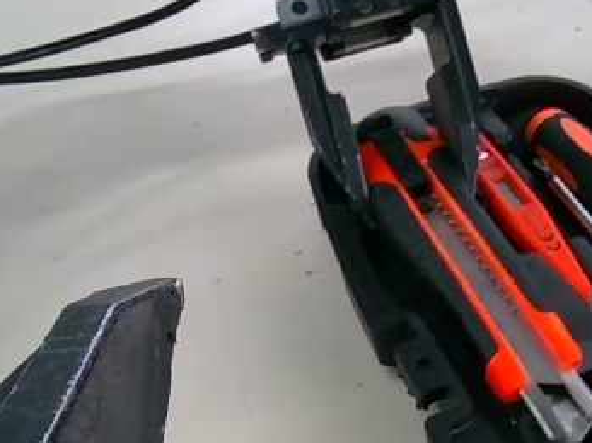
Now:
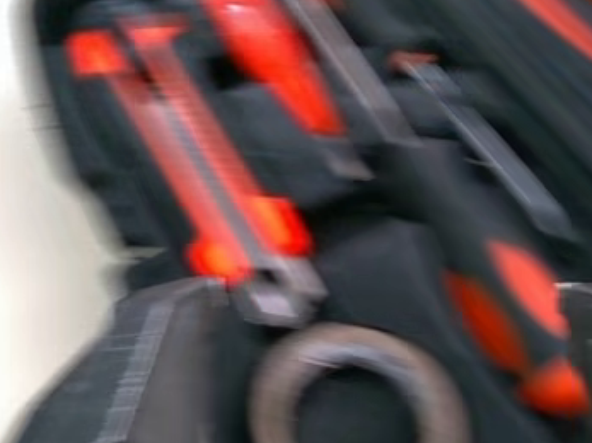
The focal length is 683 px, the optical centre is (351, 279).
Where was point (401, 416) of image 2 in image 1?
out of view
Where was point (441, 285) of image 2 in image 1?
out of view
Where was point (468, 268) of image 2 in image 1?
out of view
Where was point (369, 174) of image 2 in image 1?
out of view
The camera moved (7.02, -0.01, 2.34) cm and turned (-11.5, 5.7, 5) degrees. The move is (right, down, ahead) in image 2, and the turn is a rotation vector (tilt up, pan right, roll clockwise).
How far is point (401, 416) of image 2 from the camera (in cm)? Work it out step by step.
Match in image 1: out of view, so can't triangulate
Depth ≈ 18.3 cm
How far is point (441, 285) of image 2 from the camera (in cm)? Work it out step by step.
Match in image 1: out of view, so can't triangulate
Depth ≈ 19.8 cm
